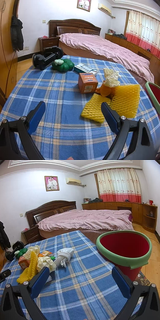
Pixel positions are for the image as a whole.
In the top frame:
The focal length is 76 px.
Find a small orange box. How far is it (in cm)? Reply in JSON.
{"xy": [87, 83], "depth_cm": 19.5}
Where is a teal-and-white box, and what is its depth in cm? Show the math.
Pixel: (85, 69)
Edge pixels: (74, 67), (97, 71)
Size in pixels = √((97 - 74)² + (71 - 67)²) = 23 px
Real size ≈ 9.6 cm
Distance from the camera = focal length × real size / size in pixels = 76 × 9.6 / 23 = 31.7 cm
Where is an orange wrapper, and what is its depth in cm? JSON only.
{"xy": [105, 91], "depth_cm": 20.0}
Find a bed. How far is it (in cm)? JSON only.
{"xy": [105, 49], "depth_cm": 97.2}
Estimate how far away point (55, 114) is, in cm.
16.3
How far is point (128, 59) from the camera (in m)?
0.765
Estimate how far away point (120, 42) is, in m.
2.392
